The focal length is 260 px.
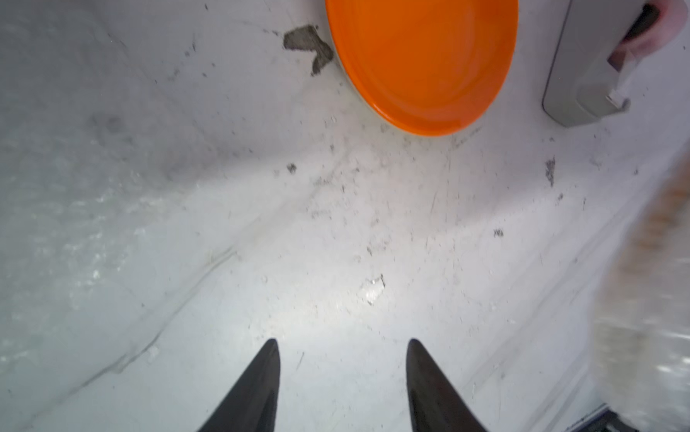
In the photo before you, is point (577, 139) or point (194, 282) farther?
point (577, 139)

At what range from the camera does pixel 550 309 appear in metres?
0.287

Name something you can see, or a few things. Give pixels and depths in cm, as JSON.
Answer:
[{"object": "grey tape dispenser", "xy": [583, 58], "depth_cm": 21.6}]

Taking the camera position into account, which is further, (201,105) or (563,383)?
(563,383)

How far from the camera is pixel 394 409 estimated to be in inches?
9.20

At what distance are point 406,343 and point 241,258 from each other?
0.153 m

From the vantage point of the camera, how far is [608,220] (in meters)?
0.299

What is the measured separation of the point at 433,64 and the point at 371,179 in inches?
3.54

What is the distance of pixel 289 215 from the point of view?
0.578ft

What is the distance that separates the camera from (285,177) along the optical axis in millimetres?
171

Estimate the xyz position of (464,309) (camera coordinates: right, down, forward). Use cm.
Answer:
(11.1, 8.0, 24.2)

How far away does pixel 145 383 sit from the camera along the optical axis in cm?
16.5

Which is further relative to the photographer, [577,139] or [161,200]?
[577,139]

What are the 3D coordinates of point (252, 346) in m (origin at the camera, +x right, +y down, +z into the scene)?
(-0.064, 0.084, 0.183)

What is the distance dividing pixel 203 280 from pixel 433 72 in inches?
8.09

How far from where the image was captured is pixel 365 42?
16.5cm

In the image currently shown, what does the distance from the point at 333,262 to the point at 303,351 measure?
0.066 meters

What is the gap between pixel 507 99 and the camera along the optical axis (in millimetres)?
222
